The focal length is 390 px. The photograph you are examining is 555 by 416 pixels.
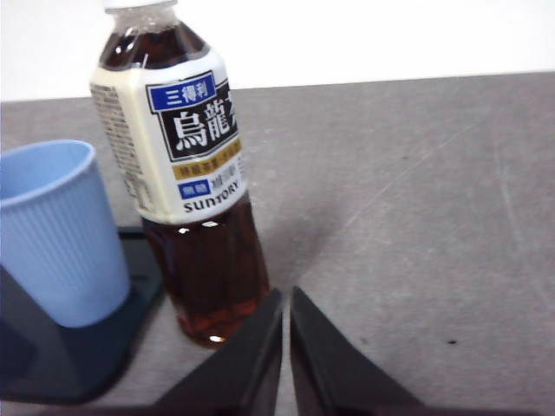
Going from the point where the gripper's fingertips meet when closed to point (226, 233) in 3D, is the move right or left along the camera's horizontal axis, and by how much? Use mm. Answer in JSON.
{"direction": "left", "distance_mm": 31}

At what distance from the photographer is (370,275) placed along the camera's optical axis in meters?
0.289

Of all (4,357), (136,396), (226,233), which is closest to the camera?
(226,233)

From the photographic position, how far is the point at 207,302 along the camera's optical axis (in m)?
0.222

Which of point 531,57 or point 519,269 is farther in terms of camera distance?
point 531,57

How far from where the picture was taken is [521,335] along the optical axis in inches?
9.22

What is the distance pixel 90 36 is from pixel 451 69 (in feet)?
2.016

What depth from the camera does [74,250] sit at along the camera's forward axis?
237 mm

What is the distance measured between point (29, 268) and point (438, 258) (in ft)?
0.899

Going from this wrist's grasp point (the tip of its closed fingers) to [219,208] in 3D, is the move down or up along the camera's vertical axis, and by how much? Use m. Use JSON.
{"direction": "up", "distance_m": 0.029}

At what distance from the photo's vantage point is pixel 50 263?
0.232 metres

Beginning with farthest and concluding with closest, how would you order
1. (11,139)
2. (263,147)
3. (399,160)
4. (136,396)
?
(11,139) → (263,147) → (399,160) → (136,396)

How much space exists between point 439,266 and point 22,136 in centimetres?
61.7

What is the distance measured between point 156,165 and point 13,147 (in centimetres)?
51.9

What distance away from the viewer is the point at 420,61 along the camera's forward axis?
2.106 ft

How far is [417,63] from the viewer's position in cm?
64.5

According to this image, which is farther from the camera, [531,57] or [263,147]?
[531,57]

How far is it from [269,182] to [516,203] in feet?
0.761

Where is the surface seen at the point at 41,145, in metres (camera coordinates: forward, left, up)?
(0.269, 0.166, 0.042)

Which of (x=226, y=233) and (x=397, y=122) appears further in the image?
(x=397, y=122)

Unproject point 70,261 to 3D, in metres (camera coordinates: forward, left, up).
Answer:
(0.238, 0.129, -0.033)

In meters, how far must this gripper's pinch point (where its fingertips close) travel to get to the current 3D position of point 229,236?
0.088

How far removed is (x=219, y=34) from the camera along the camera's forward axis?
65.6cm

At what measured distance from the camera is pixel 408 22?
0.614 m

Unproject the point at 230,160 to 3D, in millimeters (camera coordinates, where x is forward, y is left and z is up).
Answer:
(189, 26, 22)

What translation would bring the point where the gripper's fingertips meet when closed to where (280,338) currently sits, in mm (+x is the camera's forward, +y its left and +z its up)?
(-16, 2, -6)

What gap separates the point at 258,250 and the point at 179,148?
0.287ft
